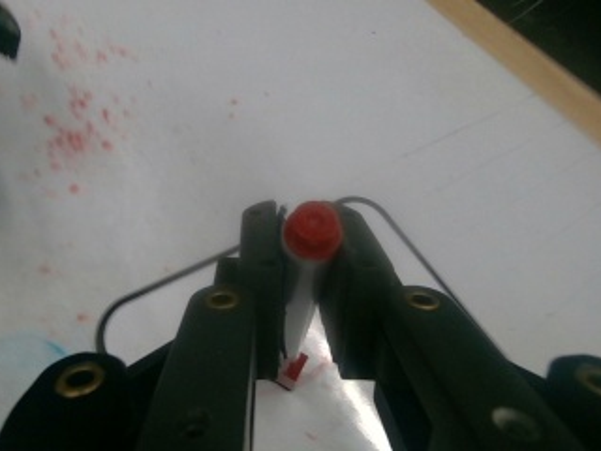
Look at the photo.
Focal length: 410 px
Pick the nearer of the red marker at pixel 310,233 and point 534,21.
red marker at pixel 310,233

I need to know: is point 333,173 over 0.2 m from the camera?
Yep.

Let me know the depth of point 369,363. Report lengths in metres.
0.083

Nearer to camera: point 181,55, or point 145,333?
point 145,333

So how far is point 181,55 from the red marker at pixel 310,233? Report lengths in metres.
0.230

